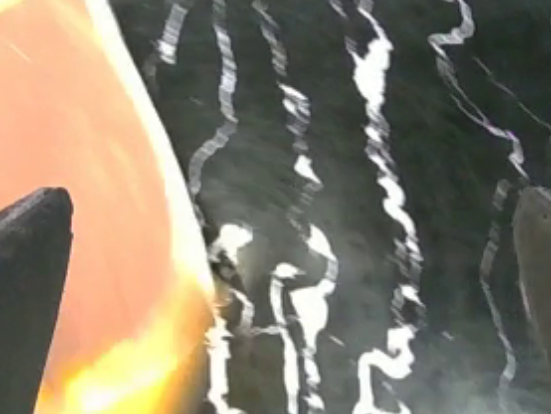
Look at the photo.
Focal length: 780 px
Question: Estimate, in the real 3D scene, the distance from pixel (412, 233) to pixel (394, 257). Answer in centimeters.
Answer: 1.3

Question: please estimate depth for pixel (534, 245)
Answer in centimeters.
Answer: 14.2

Question: Roughly how far is pixel (534, 245) from pixel (311, 223) in the actual scene, in centimeters?
Answer: 21.8

Question: Can you measure pixel (291, 291) to pixel (239, 86), in centimeters?
Answer: 9.7

Question: How far does the camera sit from pixel (291, 291), in centimeters?
Answer: 36.2

Question: Please report the distance between the lens and pixel (412, 233). Answer in centimeters.
Answer: 34.5

Question: Work out how far pixel (94, 217) is from the camera's viewpoint. Answer in centimeters.
Answer: 37.4

